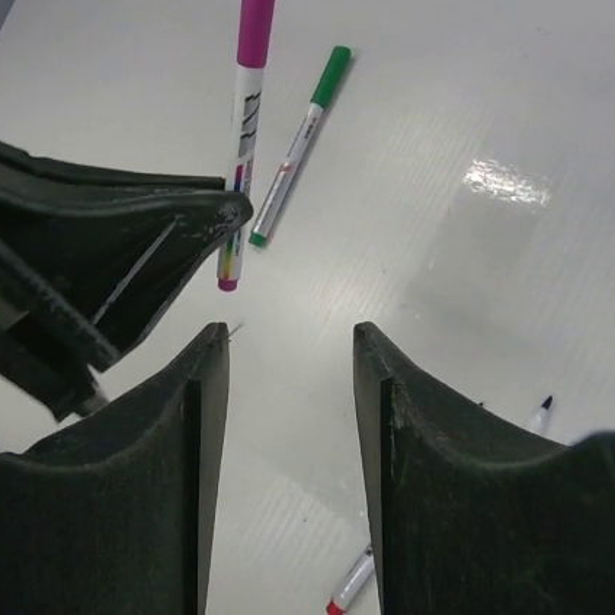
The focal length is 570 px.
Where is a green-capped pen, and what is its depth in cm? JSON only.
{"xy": [338, 63], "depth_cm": 37.0}
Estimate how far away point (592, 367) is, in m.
0.27
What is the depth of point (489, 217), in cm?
30.8
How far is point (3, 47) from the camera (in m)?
0.59
